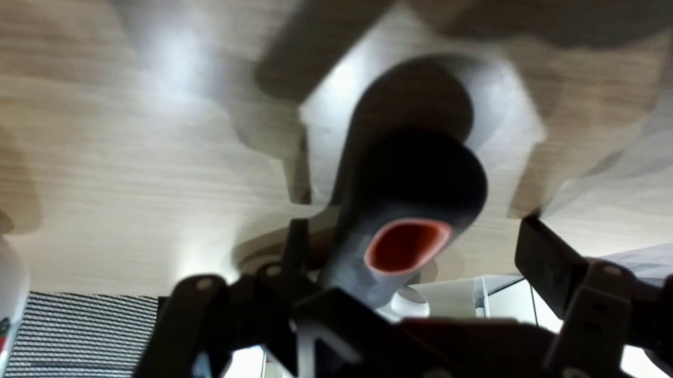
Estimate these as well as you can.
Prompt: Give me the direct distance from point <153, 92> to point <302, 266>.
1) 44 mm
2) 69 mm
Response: 2)

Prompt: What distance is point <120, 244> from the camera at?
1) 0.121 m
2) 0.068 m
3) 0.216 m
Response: 3)

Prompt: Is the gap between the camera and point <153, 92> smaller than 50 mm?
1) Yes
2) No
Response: 2)

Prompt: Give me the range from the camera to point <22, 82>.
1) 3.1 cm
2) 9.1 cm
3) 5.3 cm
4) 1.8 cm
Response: 2)

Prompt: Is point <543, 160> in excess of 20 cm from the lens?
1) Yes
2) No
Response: 2)

